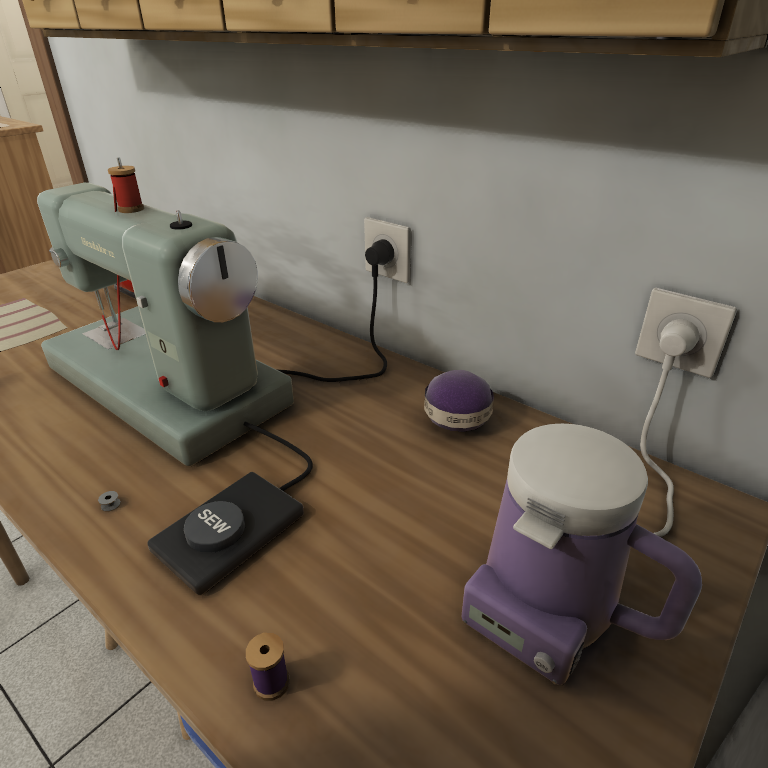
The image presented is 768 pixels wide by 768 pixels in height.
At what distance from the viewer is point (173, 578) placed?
561 millimetres

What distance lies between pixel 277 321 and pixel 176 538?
0.525 meters

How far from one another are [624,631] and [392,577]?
0.216 meters

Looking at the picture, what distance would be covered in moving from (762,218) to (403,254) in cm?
44.0

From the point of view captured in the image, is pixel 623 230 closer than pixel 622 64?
No

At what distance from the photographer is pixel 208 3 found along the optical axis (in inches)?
25.14

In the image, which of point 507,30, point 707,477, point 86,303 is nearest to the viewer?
point 507,30

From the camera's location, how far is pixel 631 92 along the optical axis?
0.558 meters

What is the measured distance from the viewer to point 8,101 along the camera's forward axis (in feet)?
11.662

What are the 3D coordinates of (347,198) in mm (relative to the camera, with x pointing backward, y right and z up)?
(-860, -56, 282)

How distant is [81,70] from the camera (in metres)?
1.185

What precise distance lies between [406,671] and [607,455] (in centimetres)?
24.7

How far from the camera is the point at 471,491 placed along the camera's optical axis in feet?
2.163

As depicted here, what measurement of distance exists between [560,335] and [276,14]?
0.486 metres

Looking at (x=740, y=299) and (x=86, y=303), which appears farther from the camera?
(x=86, y=303)

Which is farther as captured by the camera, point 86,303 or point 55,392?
point 86,303

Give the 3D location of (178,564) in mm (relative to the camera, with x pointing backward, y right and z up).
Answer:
(-553, -201, -177)

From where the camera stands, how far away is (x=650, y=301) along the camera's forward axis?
626 mm

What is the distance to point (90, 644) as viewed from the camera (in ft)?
4.338

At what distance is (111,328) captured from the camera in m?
0.872

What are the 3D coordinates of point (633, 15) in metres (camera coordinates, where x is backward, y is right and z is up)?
(-0.389, 0.171, 0.253)

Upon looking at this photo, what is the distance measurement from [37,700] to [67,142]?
1.257 metres

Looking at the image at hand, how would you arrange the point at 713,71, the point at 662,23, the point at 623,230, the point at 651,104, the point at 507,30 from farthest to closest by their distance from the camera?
1. the point at 623,230
2. the point at 651,104
3. the point at 713,71
4. the point at 507,30
5. the point at 662,23
